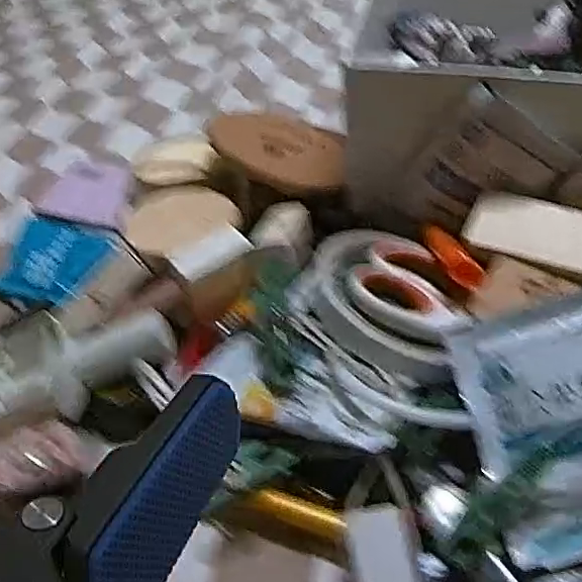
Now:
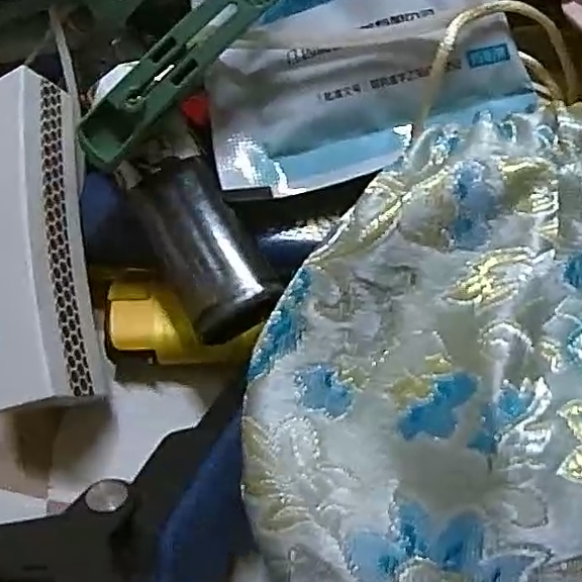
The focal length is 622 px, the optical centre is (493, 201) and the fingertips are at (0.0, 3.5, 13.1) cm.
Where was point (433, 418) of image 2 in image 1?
out of view
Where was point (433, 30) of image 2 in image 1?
out of view
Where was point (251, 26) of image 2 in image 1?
[524, 476]
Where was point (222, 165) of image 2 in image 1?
[513, 553]
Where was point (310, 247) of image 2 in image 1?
out of view
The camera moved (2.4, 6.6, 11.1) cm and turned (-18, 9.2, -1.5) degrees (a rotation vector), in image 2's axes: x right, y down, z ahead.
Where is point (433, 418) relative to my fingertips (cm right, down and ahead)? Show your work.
In image 1: out of view, so can't triangulate
Depth by eye ≈ 8.8 cm
Right of the camera ≈ -0.9 cm
Down from the camera ≈ 3.2 cm
From the fingertips = (right, down, depth) − fingertips = (-0.9, 3.2, 8.8) − (0.0, 3.5, 13.1) = (-0.9, -0.3, -4.3) cm
If I closed now, would that point be between the fingertips? maybe
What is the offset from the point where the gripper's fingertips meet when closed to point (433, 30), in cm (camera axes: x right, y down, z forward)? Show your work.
In image 1: out of view, so can't triangulate
Depth by eye ≈ 12.3 cm
Right of the camera = (x − centre x) × depth ÷ focal length = (433 − 493) × 12.3 ÷ 622 = -1.2 cm
Down from the camera = (y − centre y) × depth ÷ focal length = (30 − 201) × 12.3 ÷ 622 = -3.4 cm
From the fingertips = (right, down, depth) − fingertips = (-1.2, -3.4, 12.3) − (0.0, 3.5, 13.1) = (-1.2, -6.9, -0.8) cm
If I closed now, would that point be between the fingertips? no
